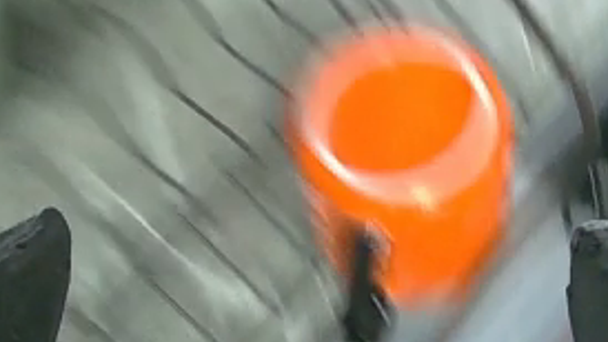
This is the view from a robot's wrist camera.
**Question:** What would you say the width of the mug at column 402, row 141 is (cm)? No need to be exact. Answer in a sentence.
**Answer:** For the mug at column 402, row 141, the width is 8 centimetres.

**Question:** Let me know the length of the mug at column 402, row 141. Use cm. No need to be exact. Answer in a sentence.
**Answer:** In real life, the mug at column 402, row 141 is about 12 centimetres long.

**Question:** please estimate depth for the mug at column 402, row 141
Use cm. No need to be exact. Answer in a sentence.
**Answer:** The range from the camera to the mug at column 402, row 141 is 34 centimetres.

